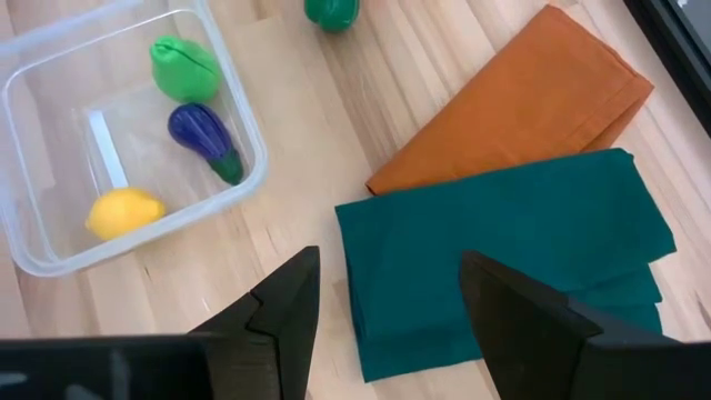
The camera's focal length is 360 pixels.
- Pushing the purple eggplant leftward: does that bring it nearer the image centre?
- No.
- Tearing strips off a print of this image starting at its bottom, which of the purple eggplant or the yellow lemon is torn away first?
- The yellow lemon.
